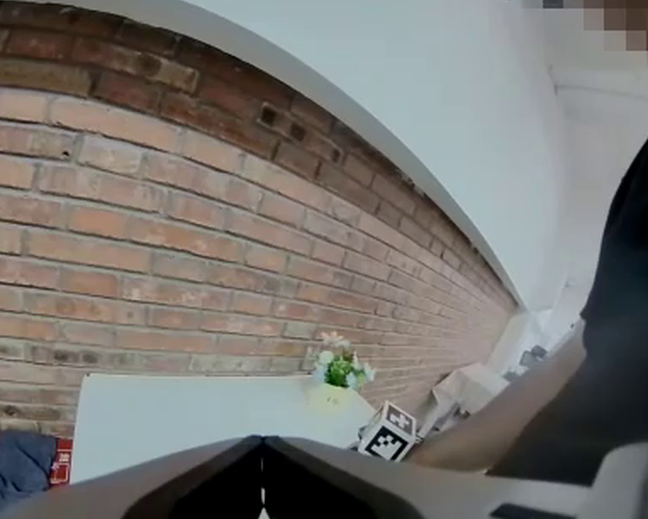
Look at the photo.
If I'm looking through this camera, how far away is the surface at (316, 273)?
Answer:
71.1 cm from the camera.
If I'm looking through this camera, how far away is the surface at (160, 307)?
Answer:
45.6 cm from the camera.
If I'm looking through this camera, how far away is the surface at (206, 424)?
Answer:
41.3 cm from the camera.
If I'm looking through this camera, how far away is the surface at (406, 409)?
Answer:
157.3 cm from the camera.
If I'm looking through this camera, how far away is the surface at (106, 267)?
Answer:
37.2 cm from the camera.
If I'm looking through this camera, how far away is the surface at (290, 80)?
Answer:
45.5 cm from the camera.
